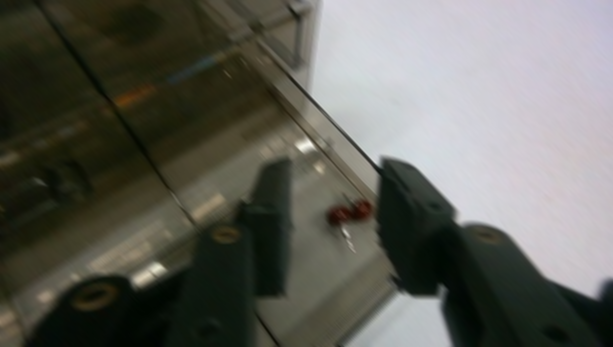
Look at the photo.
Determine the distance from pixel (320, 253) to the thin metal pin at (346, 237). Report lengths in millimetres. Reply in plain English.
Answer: Looks like 15 mm.
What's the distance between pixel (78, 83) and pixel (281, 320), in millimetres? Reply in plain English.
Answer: The distance is about 111 mm.
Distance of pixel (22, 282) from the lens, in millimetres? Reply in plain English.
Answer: Estimated at 127 mm.
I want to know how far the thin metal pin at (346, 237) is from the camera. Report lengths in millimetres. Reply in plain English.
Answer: Approximately 150 mm.
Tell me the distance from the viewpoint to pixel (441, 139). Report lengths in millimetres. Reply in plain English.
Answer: Looks like 180 mm.
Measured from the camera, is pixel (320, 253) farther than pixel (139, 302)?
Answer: Yep.
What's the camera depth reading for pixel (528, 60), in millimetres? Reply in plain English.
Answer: Roughly 216 mm from the viewpoint.
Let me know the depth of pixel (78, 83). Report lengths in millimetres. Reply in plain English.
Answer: Depth: 81 mm.
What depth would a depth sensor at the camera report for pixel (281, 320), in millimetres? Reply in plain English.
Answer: Looks like 132 mm.
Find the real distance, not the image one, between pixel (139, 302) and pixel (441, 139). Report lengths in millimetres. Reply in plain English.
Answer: I get 169 mm.
